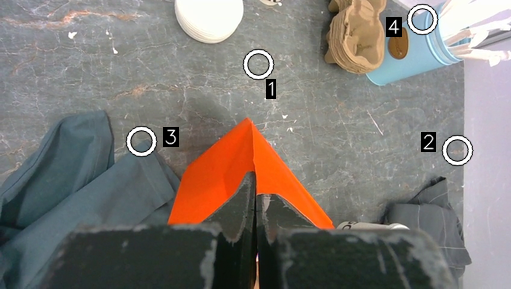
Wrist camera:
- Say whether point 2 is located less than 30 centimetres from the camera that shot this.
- No.
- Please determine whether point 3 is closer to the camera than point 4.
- Yes.
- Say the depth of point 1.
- It's 43.3 centimetres away.
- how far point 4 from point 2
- About 44.2 centimetres, straight-line.
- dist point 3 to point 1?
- Roughly 22.0 centimetres.
